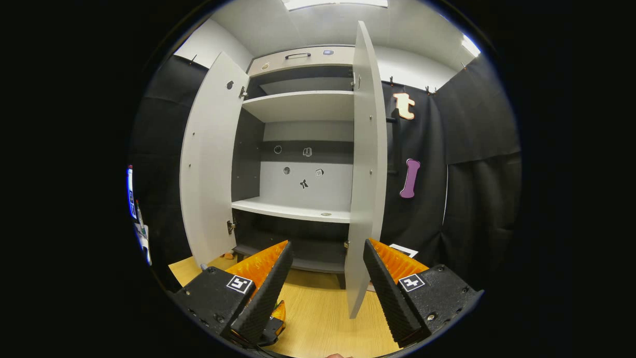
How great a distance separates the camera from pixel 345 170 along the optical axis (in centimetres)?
79.6

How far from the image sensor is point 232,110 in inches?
20.04

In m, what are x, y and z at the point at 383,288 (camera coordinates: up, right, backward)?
(-0.084, 0.044, -0.073)

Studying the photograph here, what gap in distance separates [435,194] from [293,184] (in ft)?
3.259

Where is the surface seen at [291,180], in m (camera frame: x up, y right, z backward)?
(-0.007, -0.145, -0.855)

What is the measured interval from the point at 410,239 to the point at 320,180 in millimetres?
858

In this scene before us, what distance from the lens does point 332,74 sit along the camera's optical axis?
0.521 metres

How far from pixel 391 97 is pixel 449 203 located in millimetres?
1006

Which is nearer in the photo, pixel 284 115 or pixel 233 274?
pixel 233 274

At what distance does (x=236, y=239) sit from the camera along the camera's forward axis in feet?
1.949

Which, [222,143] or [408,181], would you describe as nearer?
[222,143]

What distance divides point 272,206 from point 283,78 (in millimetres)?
674

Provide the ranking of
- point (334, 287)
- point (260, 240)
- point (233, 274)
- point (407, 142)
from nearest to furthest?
point (233, 274), point (334, 287), point (260, 240), point (407, 142)

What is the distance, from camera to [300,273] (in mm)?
563

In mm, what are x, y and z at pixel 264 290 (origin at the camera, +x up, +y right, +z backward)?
(-76, -34, -66)

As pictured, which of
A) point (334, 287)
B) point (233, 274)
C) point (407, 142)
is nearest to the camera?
point (233, 274)

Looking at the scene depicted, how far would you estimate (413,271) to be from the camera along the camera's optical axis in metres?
0.073

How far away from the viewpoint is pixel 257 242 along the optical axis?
0.643 m

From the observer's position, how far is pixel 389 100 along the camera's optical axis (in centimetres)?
92.0

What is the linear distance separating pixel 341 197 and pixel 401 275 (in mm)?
734

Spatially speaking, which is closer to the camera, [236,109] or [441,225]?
[236,109]

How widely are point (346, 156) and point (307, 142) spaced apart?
8.93 inches

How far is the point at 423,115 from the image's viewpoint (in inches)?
34.77
